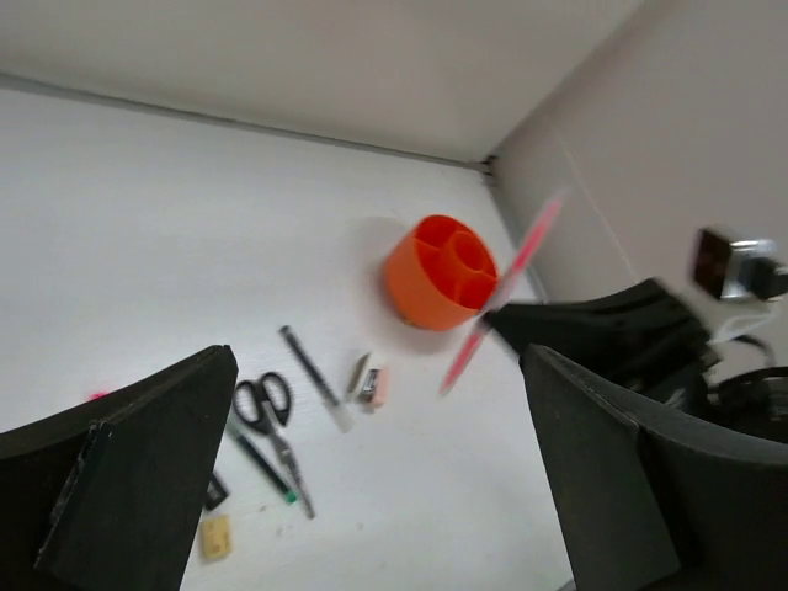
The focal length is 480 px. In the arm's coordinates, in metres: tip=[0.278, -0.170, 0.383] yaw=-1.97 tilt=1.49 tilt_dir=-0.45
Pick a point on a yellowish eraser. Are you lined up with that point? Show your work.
Yellowish eraser: at (217, 542)
Spot straight below the gripper: (163, 522)
Error right in the picture ~ 0.046 m
Error up in the picture ~ -0.013 m
Picture right, in the arm's axes = (cos(yaw), sin(yaw)) = (cos(-1.97), sin(-1.97)) = (-0.389, -0.921)
Picture up, in the arm's axes = (-sin(yaw), cos(yaw)) = (0.921, -0.389)
Move = error right * picture right + error up * picture up = 0.046 * (-0.389, -0.921) + (-0.013) * (0.921, -0.389) = (-0.030, -0.037) m
Goal = tip + move = (0.278, -0.170) + (-0.030, -0.037) = (0.248, -0.207) m
Distance to move = sqrt((-0.030)**2 + (-0.037)**2) = 0.048 m
Lined up (within 0.02 m)? 0.048 >= 0.02, so no
